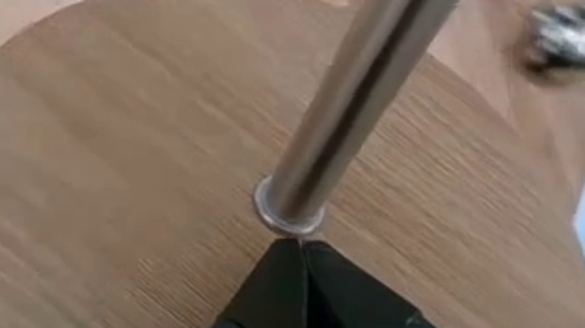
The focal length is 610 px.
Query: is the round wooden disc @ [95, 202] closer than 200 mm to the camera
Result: Yes
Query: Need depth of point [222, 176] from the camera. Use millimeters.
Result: ~122 mm
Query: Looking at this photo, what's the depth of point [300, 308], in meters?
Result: ~0.079 m
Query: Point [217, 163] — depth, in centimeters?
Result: ~12.4 cm
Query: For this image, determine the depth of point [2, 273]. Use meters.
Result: ~0.099 m
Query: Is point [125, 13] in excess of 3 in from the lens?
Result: Yes
